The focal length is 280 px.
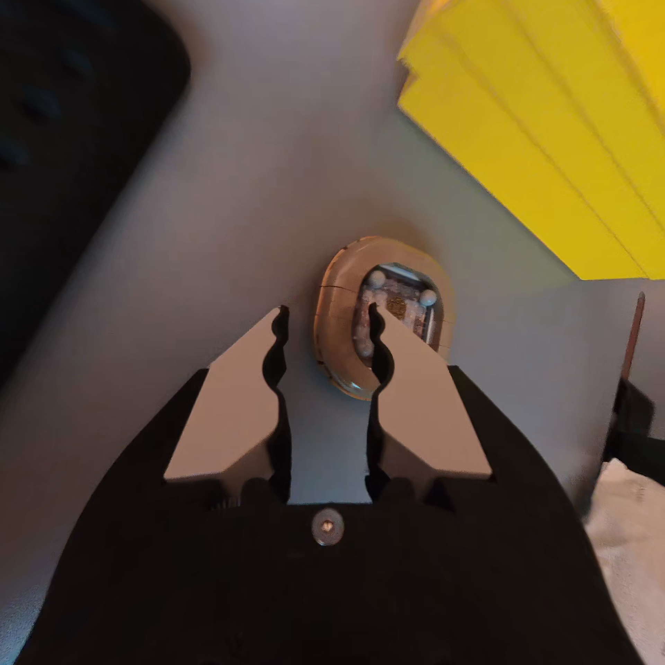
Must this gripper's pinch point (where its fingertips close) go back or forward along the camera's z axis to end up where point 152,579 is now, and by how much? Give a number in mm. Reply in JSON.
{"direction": "back", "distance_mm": 109}

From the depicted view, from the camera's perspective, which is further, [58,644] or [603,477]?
[603,477]

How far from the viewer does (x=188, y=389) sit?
0.278 feet

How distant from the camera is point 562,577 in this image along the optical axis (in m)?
0.047

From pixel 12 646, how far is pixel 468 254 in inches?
12.80

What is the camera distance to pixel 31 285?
103mm

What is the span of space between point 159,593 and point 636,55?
48.0cm

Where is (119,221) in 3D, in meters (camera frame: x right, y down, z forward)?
(-0.097, -0.051, 0.127)

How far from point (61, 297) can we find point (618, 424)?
1.730 ft

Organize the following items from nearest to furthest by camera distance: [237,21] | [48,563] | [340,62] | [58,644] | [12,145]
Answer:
1. [58,644]
2. [12,145]
3. [48,563]
4. [237,21]
5. [340,62]

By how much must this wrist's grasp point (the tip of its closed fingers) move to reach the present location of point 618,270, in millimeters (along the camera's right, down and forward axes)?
(266, -44, 105)

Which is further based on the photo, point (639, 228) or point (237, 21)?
point (639, 228)

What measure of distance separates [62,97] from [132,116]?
0.069 ft

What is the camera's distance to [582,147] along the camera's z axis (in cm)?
16.8

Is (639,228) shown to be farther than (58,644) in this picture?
Yes

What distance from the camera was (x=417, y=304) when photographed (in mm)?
173

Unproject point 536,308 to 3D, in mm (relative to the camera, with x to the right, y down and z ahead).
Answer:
(194, -23, 265)

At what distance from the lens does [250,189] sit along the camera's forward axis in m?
0.153

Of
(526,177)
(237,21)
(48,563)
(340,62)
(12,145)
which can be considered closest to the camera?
(12,145)

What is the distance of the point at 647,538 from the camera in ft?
0.823

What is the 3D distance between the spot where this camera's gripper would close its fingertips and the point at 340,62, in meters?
0.158

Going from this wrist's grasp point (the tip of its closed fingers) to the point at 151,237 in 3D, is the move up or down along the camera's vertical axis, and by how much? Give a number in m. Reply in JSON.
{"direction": "up", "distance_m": 0.032}

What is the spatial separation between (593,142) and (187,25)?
0.230m

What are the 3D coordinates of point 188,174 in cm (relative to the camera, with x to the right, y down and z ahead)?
(-7.2, -7.9, 13.9)

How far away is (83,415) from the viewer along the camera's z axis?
12.2 centimetres

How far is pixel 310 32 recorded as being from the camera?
167 millimetres

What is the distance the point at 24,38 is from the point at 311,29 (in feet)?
0.464
